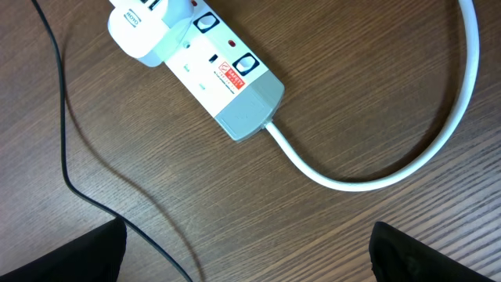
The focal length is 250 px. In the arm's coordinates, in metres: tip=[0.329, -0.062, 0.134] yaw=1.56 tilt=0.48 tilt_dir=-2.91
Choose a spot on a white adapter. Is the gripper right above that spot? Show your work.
White adapter: pixel (171, 31)
Spot straight below the gripper: (268, 183)
Gap right in the image ≈ -0.075 m
Gap up in the image ≈ 0.126 m
Image right, in the arm's axes = (cos(yaw), sin(yaw)) = (cos(1.56), sin(1.56)) = (0.011, 1.000)
Image up, in the arm's axes = (-sin(yaw), cos(yaw)) = (-1.000, 0.011)
Move = gap right × image right + gap up × image up = -0.075 × (0.011, 1.000) + 0.126 × (-1.000, 0.011) = (-0.127, -0.074) m
New position = tip + move = (0.329, -0.062) + (-0.127, -0.074) = (0.202, -0.136) m
Distance to move = √((-0.127)² + (-0.074)²) = 0.147 m
Lined up (within 0.02 m)? 0.147 ≥ 0.02, so no
